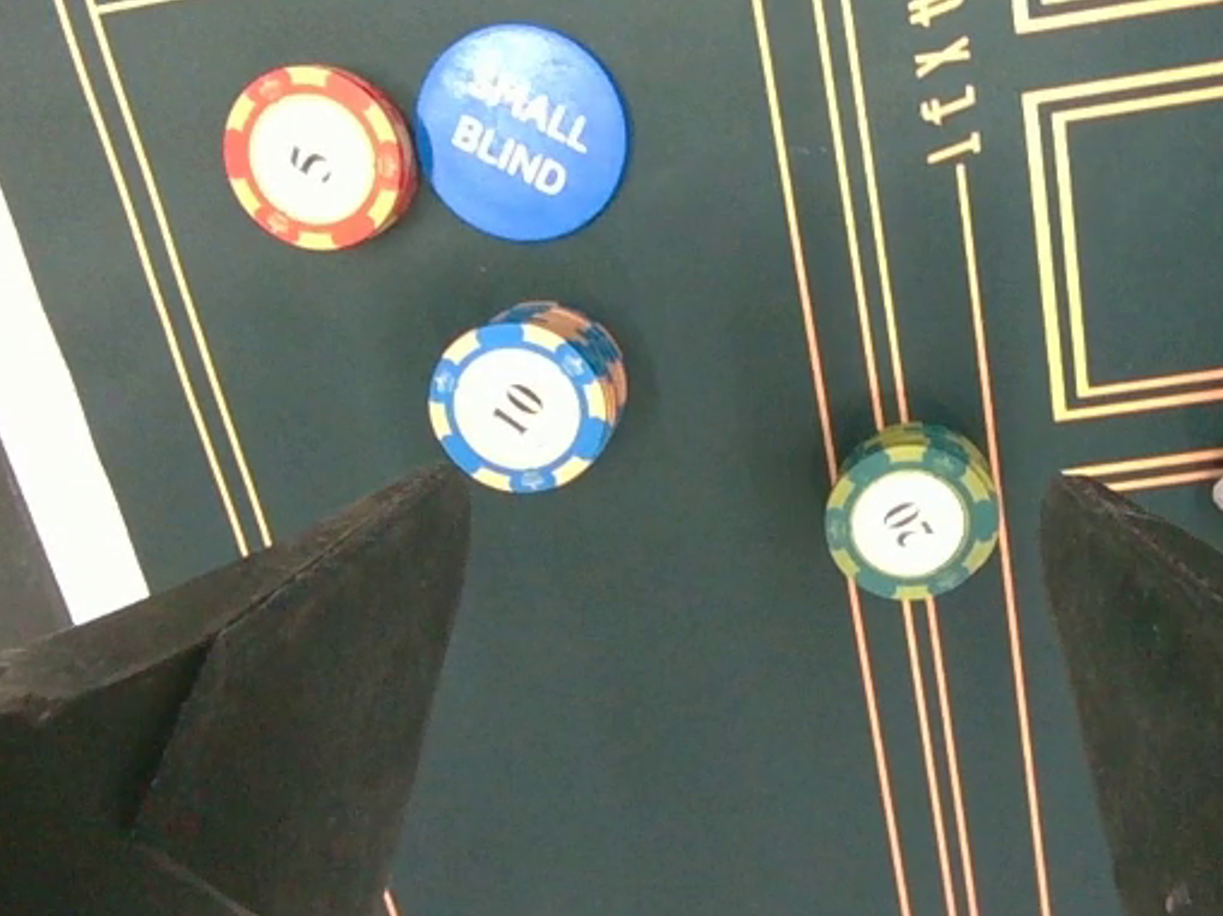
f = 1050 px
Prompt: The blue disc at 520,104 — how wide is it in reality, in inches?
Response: My estimate is 1.9 inches.

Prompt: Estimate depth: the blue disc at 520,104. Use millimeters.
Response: That's 234 millimeters.

